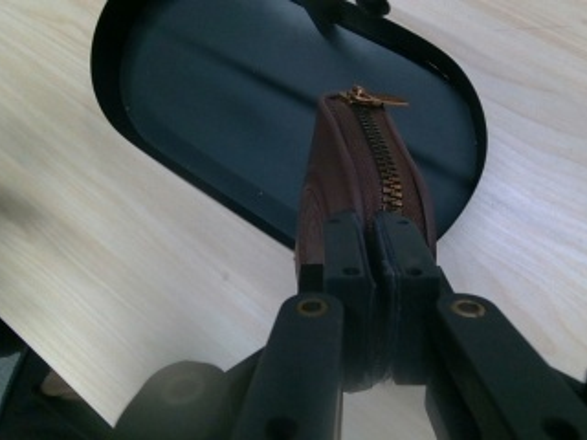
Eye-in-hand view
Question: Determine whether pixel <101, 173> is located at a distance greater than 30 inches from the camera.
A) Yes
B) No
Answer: B

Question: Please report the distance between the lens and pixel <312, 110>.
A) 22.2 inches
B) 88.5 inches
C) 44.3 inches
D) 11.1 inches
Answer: D

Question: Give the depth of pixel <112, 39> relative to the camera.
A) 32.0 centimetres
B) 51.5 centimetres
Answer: A

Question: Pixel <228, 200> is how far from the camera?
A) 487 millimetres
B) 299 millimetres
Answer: B

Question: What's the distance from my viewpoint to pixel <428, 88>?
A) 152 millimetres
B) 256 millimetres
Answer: B

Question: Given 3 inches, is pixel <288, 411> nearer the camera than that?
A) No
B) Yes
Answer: B

